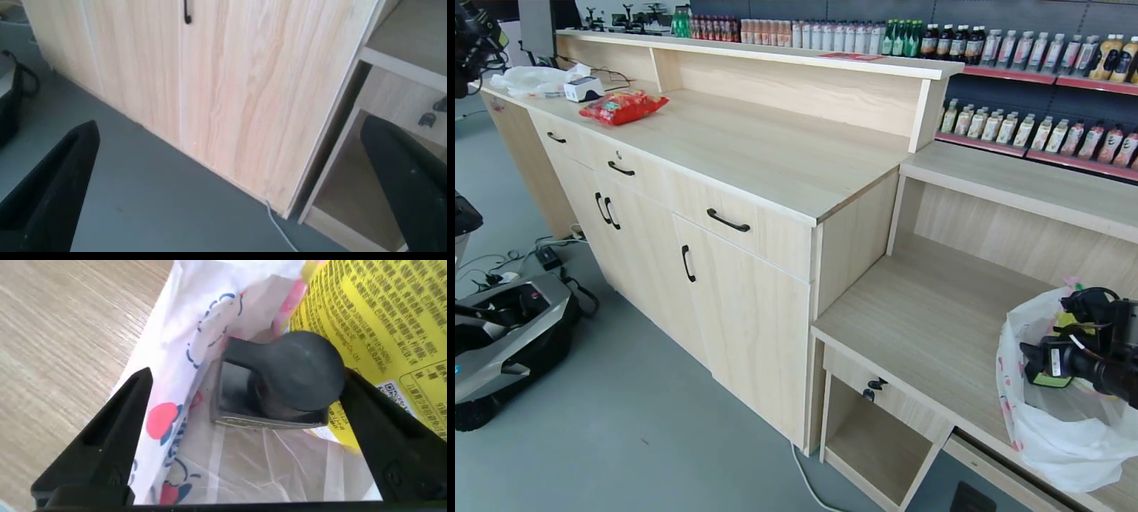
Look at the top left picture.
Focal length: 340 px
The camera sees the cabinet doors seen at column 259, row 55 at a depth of 75 cm.
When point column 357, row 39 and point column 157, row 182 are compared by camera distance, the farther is point column 157, row 182.
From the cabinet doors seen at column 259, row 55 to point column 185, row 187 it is 53 cm.
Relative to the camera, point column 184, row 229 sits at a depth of 99 cm.
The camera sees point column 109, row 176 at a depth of 108 cm.
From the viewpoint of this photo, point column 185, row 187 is 108 cm away.
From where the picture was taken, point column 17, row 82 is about 109 cm away.
